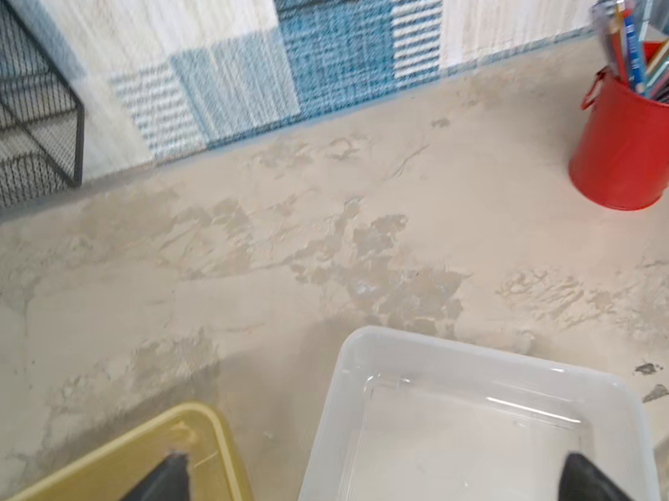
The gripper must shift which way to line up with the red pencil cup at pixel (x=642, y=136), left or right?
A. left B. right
B

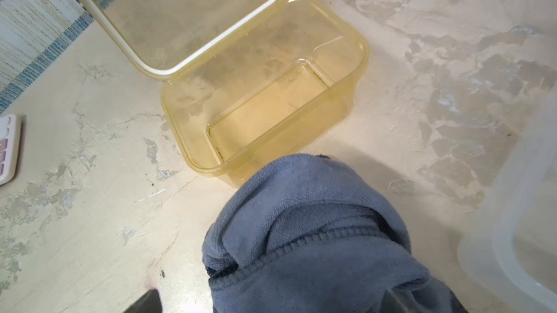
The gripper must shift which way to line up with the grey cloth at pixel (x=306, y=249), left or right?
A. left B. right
B

